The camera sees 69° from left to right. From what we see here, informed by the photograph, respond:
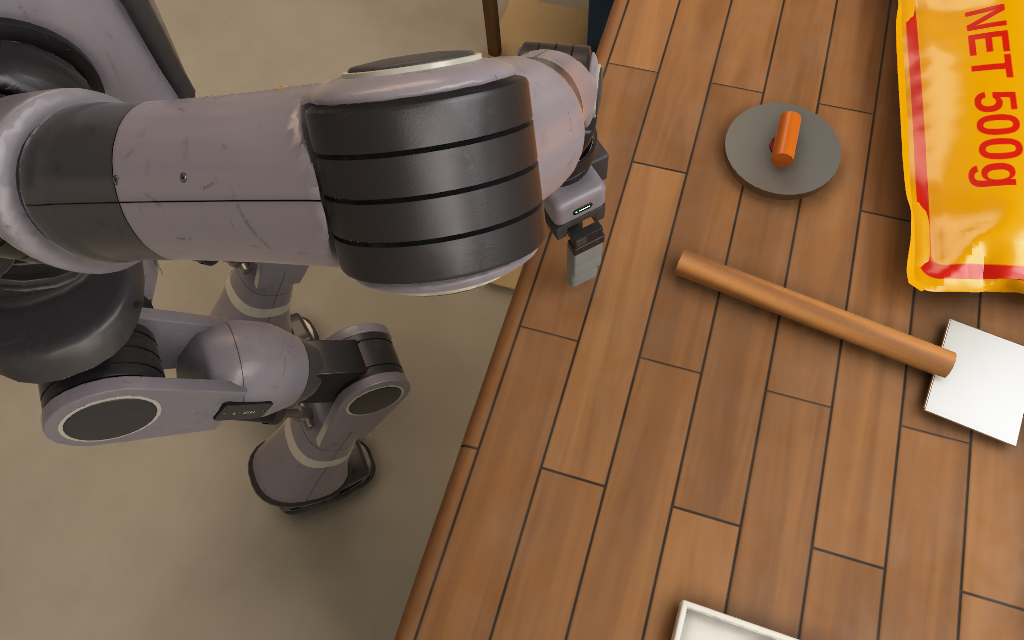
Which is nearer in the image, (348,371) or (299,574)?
(348,371)

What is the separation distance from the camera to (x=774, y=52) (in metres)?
0.859

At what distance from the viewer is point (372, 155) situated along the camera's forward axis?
258mm

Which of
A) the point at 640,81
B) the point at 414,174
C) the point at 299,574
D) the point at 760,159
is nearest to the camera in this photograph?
the point at 414,174

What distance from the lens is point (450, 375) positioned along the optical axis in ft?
4.876

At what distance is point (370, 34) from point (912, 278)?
1.557 metres

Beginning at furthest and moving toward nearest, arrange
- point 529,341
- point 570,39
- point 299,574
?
point 570,39 → point 299,574 → point 529,341

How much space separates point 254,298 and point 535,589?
837 mm

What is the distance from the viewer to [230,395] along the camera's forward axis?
0.862 m

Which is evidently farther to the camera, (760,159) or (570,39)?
(570,39)

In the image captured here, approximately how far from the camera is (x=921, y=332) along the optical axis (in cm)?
70.6

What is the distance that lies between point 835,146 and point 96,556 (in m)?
1.406

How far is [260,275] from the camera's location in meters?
1.224

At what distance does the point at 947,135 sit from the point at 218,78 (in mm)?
1665

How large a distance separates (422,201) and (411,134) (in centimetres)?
2.3

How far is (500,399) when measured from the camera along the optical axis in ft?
2.304

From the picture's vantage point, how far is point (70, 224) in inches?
14.20

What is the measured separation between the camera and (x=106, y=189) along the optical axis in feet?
1.107

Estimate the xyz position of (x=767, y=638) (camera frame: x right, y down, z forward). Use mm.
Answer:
(206, 257, 599)

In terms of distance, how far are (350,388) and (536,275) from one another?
38.6 cm

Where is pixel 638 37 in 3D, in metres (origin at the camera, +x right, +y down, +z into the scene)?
(0.150, -0.335, 0.880)

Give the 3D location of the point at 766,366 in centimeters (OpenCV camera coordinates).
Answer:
(24.0, 4.4, 70.1)

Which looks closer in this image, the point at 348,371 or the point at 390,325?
the point at 348,371
